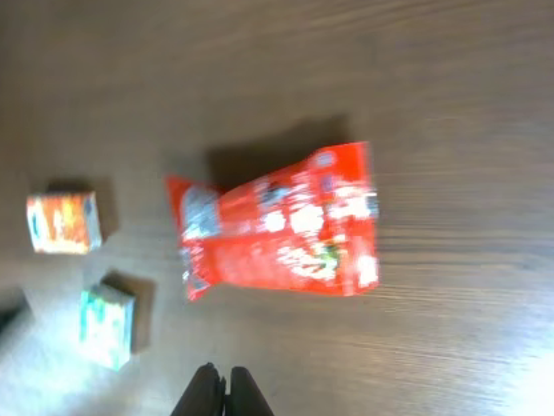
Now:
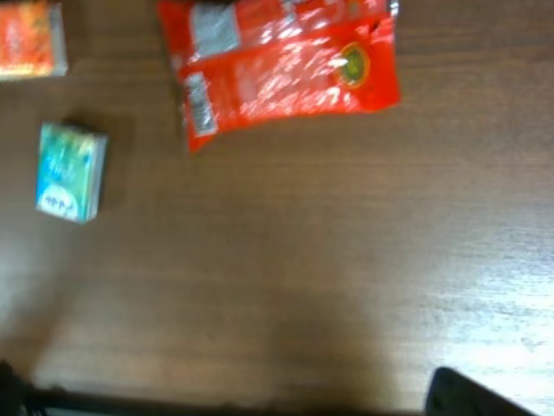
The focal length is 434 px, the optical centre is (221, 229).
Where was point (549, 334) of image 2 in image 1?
out of view
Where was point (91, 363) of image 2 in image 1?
out of view
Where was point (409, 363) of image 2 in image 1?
out of view
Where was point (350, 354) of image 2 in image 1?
out of view
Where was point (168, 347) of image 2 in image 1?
out of view
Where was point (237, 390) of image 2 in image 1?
out of view
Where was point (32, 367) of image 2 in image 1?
out of view
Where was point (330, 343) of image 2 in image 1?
out of view
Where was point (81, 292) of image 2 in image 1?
out of view
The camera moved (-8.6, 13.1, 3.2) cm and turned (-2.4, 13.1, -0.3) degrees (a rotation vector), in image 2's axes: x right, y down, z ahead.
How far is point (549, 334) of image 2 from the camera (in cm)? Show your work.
Same point in image 1: out of view, so can't triangulate
Depth by eye ≈ 34.8 cm
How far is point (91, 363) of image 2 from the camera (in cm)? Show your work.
Same point in image 1: out of view, so can't triangulate
Depth by eye ≈ 45.6 cm
